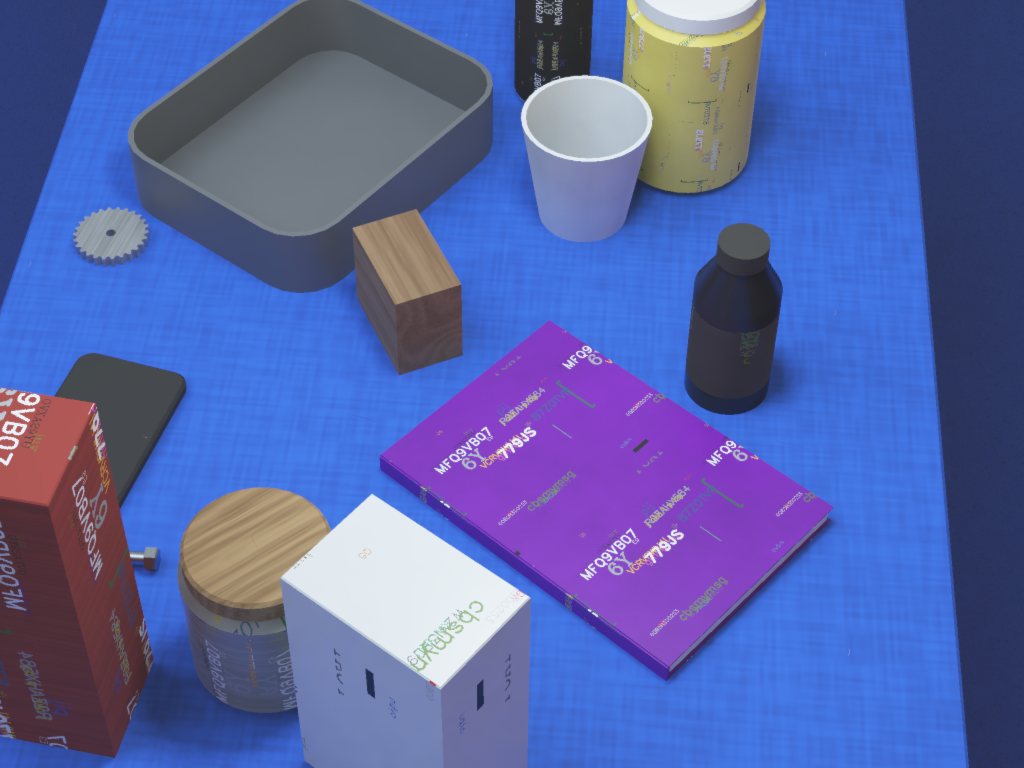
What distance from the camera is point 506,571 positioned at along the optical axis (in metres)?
1.137

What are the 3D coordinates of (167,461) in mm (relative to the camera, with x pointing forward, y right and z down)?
(1190, -204, 46)

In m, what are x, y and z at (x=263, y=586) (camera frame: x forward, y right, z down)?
(1.009, -0.125, 0.102)

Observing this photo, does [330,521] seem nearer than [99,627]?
No

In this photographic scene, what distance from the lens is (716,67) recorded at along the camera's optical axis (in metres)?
1.263

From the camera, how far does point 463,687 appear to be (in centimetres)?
91.4

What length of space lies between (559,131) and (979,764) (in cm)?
86.7

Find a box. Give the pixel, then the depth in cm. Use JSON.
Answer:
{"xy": [405, 650], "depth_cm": 90.7}

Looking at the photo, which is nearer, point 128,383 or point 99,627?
point 99,627

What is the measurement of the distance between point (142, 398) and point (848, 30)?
23.45 inches

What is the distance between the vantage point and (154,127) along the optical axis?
4.385 feet

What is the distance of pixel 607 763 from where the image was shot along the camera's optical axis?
105.4cm

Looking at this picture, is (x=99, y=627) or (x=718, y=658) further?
(x=718, y=658)

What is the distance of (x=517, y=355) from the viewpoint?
4.038ft

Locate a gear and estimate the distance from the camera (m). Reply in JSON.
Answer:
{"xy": [111, 237], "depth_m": 1.306}

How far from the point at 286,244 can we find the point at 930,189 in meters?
1.332

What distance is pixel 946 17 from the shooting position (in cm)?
263.2

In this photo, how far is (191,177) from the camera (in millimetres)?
1352

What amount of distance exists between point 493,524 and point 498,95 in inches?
15.44
